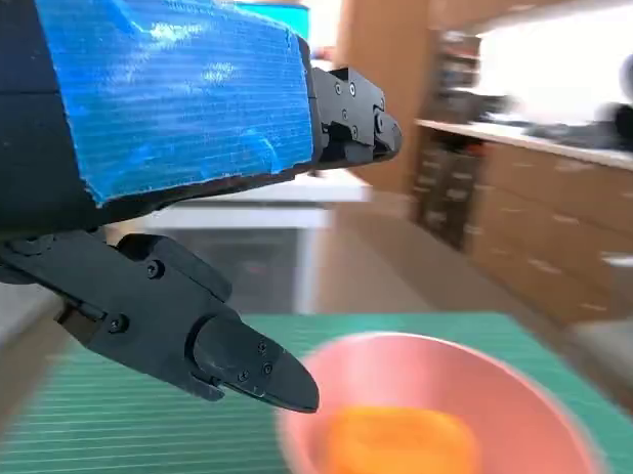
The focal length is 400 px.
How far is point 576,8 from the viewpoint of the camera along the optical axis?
197.9cm

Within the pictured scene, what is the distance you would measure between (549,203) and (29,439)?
2124mm

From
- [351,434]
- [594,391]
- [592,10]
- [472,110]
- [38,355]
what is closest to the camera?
[351,434]

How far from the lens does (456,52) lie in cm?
277.4

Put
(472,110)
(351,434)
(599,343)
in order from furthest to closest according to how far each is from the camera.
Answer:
1. (472,110)
2. (599,343)
3. (351,434)

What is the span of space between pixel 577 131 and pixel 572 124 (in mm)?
121

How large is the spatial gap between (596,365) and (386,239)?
6.005ft

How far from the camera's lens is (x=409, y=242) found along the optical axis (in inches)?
110.93

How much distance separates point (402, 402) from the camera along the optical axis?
0.345 m

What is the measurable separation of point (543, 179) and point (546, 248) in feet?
1.109

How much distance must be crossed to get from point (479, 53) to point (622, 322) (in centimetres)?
211.7

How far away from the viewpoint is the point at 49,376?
0.391m

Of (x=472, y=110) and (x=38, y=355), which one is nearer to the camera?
(x=38, y=355)

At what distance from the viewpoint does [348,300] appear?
1.943m

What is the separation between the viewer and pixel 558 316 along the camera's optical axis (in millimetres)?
1850

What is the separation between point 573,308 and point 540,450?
1803mm

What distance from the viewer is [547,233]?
6.316 ft

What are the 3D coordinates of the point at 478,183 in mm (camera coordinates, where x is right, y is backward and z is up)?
(979, -2423, 322)

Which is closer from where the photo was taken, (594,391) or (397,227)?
(594,391)

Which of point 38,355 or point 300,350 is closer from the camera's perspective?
point 300,350

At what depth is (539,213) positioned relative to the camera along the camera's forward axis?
197.7 centimetres

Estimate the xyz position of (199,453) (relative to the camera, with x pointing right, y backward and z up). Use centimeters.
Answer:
(-9.6, -32.6, -17.7)

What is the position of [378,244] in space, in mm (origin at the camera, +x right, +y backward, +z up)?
(417, -2716, -48)
